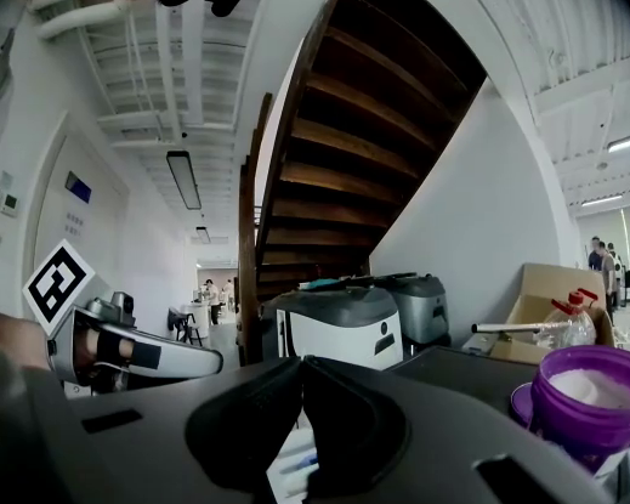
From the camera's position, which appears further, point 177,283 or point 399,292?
point 177,283

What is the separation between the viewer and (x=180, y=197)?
2.48 m

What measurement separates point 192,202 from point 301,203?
167.3cm

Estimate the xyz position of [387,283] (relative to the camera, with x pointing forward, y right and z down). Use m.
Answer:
(1.201, 0.501, 0.211)

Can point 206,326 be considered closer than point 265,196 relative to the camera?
No

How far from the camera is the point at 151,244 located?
2021 millimetres

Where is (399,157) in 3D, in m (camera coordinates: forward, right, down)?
(1.325, 0.677, -0.758)

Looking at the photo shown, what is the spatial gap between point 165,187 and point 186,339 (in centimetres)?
245.9

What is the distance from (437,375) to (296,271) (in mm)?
1702

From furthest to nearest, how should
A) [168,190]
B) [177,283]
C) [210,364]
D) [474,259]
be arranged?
[177,283] → [168,190] → [474,259] → [210,364]

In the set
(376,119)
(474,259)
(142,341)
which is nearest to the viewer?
(142,341)

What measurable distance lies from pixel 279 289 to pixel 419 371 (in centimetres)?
171.9

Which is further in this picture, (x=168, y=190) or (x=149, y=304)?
(x=168, y=190)

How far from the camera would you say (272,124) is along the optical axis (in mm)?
1264

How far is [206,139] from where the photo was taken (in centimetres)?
153.1

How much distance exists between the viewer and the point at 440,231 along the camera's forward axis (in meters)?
1.37

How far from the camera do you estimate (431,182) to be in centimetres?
140.0

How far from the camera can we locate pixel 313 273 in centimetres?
189.7

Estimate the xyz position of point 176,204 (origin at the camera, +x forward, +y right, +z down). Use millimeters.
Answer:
(2631, -2352, -856)

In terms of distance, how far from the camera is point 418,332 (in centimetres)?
99.7

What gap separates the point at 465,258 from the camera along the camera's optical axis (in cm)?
119.2

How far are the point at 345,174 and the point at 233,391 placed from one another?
1448 mm

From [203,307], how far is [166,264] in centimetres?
119.7
